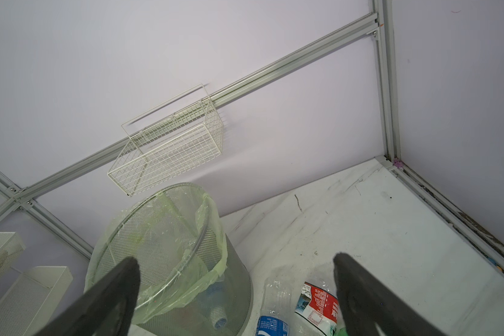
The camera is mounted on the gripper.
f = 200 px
Looking at the wrist camera feed, what's the up/down separation between the bottle seen at (274, 324) and the gripper's pointing line?
down by 37 centimeters
Looking down from my wrist, is the bottle seen at (274, 324) off to my left? Return a boolean.
false
Quick check: fingertips to the bottle seen at (274, 324), along the approach axis, how far?
15 centimeters
